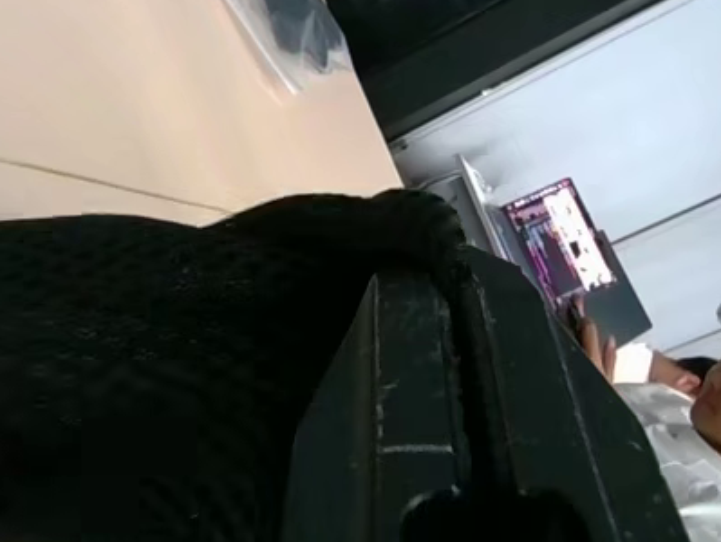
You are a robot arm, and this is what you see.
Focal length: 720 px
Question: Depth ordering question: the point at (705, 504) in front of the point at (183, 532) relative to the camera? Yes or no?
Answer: No.

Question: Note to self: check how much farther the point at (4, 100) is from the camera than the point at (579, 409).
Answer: Around 17.9 centimetres.

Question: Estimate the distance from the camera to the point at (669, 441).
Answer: Around 102.3 centimetres.

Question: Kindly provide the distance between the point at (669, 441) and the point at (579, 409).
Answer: Around 107.0 centimetres.

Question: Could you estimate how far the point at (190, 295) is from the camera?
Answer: Around 10.4 centimetres.

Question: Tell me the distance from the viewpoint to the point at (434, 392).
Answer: Around 6.5 centimetres.

